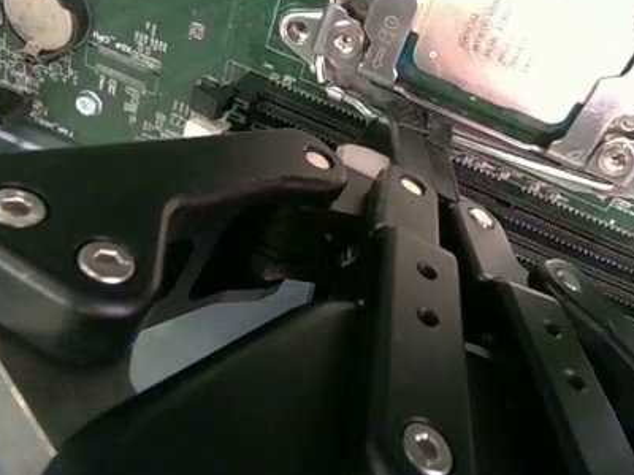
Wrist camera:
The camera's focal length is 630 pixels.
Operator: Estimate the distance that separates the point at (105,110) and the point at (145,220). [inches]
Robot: Roughly 4.6 inches.
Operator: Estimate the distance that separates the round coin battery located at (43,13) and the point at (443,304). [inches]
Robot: Roughly 5.3 inches.
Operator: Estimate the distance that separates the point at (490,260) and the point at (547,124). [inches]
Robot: Roughly 1.9 inches.
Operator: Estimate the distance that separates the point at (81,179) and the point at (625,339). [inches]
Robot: Roughly 3.5 inches.
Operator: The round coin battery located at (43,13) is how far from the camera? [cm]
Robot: Roughly 16.2 centimetres.
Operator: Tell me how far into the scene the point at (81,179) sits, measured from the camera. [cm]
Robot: Roughly 8.0 centimetres.
